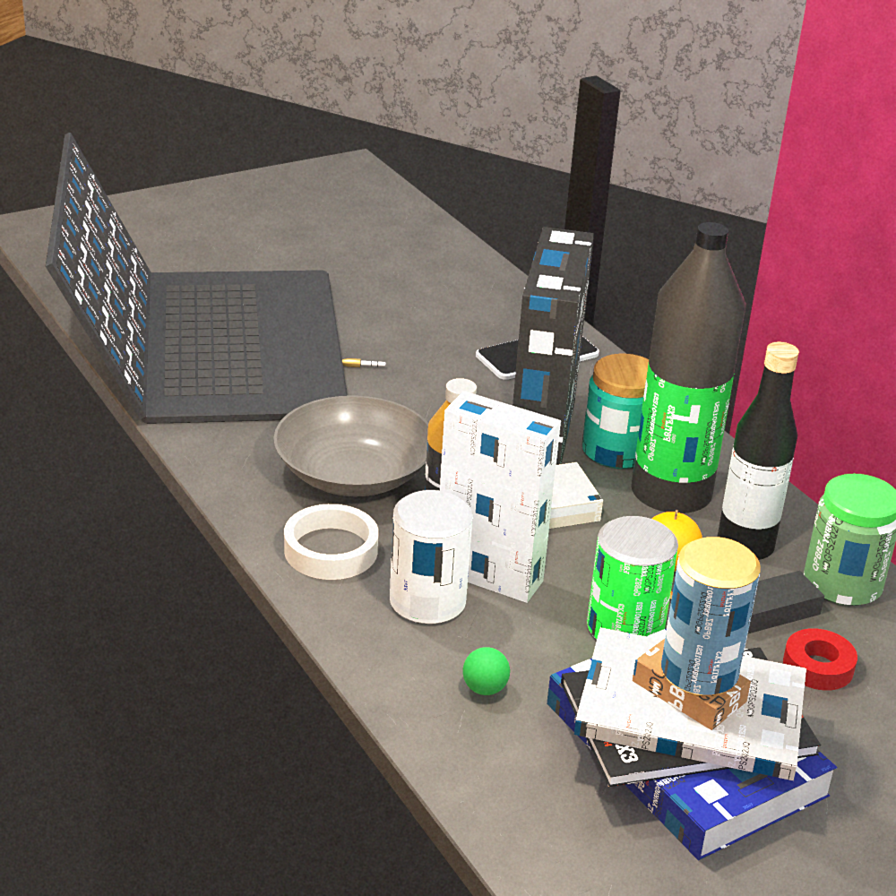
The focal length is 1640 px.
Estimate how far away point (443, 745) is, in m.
1.428
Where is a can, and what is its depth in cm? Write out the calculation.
Pixel: (710, 616)
Endpoints: (697, 695), (723, 537)
Size in the image = √((723 − 697)² + (695 − 537)²) = 160 px
True size ≈ 13.4 cm
Depth = focal length × true size ÷ size in the image = 1640 × 13.4 ÷ 160 = 137.3 cm
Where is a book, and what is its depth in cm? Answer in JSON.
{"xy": [674, 732], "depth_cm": 136.6}
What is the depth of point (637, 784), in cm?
138.2
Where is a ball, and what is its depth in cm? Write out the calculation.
Pixel: (486, 671)
Endpoints: (462, 671), (509, 671)
Size in the image = 509 − 462 = 47 px
True size ≈ 4.2 cm
Depth = focal length × true size ÷ size in the image = 1640 × 4.2 ÷ 47 = 146.6 cm
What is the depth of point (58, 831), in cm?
239.7
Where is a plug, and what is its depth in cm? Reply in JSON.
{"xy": [359, 363], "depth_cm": 194.5}
